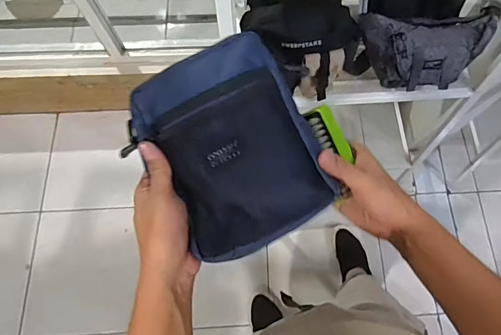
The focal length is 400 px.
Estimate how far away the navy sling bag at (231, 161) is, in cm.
39.4
